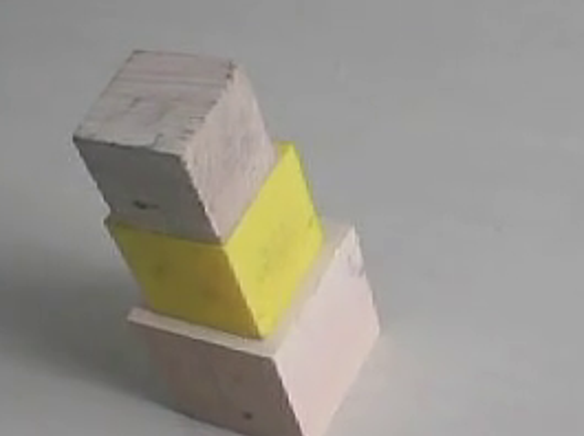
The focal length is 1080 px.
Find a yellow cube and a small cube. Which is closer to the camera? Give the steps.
Yellow cube: pixel (234, 287), depth ≈ 44.2 cm
Small cube: pixel (175, 148), depth ≈ 38.3 cm
Comparison: 38.3 < 44.2
Closer: small cube
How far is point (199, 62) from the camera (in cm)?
40.6
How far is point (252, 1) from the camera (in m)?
0.770
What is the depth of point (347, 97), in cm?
68.3
